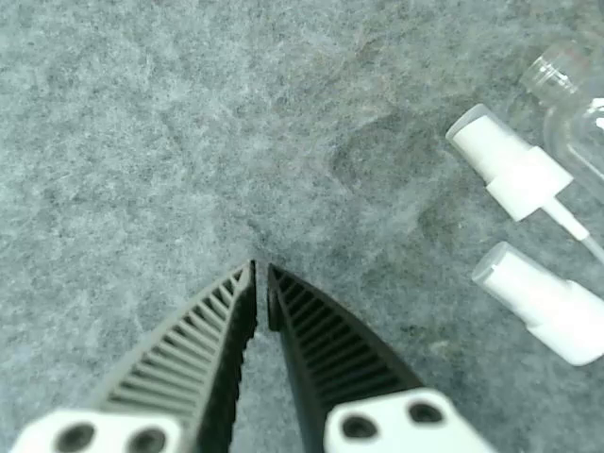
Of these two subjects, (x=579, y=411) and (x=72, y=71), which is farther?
(x=72, y=71)

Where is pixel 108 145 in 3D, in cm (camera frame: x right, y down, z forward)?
(-7.0, -3.1, 15.5)

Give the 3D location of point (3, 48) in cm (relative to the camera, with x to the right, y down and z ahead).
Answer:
(-11.5, -7.0, 16.3)

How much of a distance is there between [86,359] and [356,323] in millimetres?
93

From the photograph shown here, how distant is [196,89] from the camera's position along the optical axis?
0.518ft

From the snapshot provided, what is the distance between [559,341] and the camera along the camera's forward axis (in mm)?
128

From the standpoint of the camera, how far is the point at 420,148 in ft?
0.50

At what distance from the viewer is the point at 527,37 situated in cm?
15.9

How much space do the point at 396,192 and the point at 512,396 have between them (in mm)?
75

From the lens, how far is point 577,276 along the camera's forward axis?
14.2cm

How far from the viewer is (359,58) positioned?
159 millimetres

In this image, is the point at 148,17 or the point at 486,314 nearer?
the point at 486,314

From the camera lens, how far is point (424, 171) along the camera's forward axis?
15.0cm

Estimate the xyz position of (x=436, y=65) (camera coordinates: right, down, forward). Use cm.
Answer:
(5.0, -6.1, 15.7)

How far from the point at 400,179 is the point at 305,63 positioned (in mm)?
56

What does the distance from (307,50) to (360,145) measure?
0.04 meters

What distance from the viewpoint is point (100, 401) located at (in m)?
0.08

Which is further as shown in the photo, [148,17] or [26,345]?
[148,17]

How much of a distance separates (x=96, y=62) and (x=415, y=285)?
0.14 meters

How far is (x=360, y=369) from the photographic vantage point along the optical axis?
9.0 cm

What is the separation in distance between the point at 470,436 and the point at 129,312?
4.44 inches
